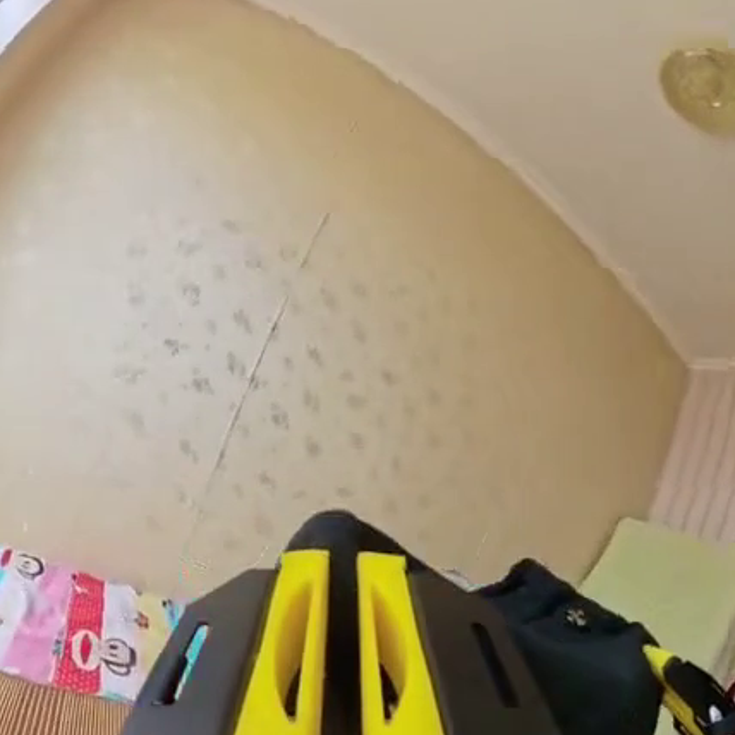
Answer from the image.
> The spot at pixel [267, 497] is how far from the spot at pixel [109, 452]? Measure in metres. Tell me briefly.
Best guess: 0.55 m.
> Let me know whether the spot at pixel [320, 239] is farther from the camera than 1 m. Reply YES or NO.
YES.
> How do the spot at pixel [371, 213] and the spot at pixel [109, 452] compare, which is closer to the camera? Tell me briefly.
The spot at pixel [109, 452] is nearer the lens.
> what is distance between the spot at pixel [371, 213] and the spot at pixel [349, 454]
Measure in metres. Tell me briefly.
About 0.89 m apart.
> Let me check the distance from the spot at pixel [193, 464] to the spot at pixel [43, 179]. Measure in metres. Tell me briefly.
Looks like 1.11 m.
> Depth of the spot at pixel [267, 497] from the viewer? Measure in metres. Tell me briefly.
Somewhere near 1.58 m.
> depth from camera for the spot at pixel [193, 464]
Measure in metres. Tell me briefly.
Around 1.50 m.
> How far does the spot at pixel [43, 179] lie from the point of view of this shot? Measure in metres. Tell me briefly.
Estimated at 1.42 m.
